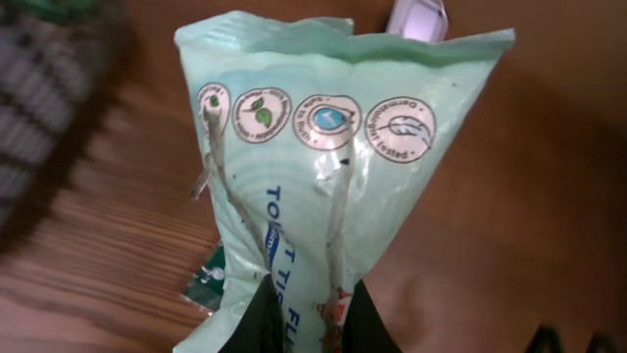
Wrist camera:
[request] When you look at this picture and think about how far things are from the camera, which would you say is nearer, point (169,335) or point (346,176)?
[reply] Of the two, point (169,335) and point (346,176), the one nearest the camera is point (346,176).
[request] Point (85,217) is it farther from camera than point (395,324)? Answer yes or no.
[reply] no
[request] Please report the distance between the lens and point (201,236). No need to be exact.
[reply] Measured from the camera, point (201,236) is 16 inches away.
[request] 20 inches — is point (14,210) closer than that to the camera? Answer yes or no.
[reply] yes
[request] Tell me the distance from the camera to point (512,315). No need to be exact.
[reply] The distance from the camera to point (512,315) comes out to 23 inches.
